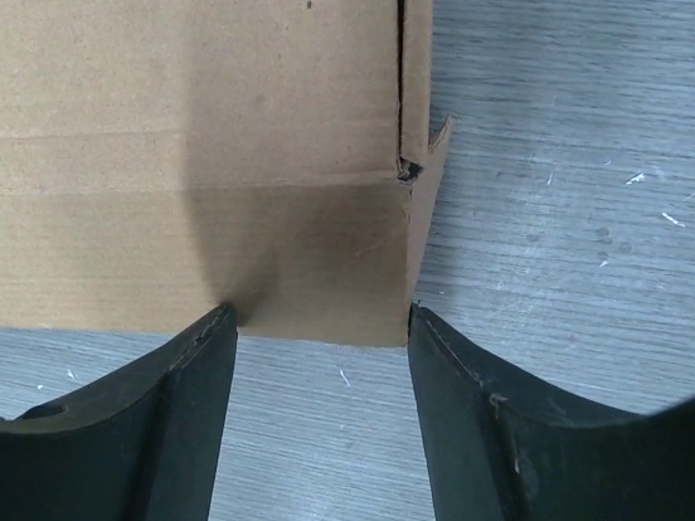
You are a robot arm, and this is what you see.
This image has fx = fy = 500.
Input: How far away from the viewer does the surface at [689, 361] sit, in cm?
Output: 17.5
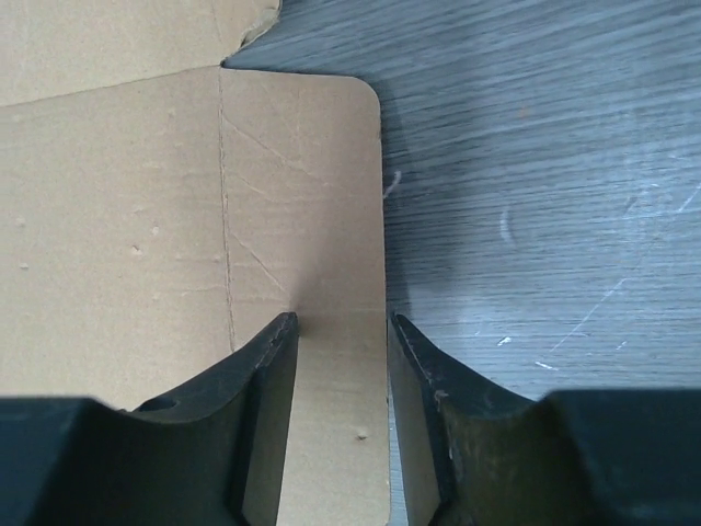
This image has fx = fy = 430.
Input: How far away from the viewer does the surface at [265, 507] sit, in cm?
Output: 9.3
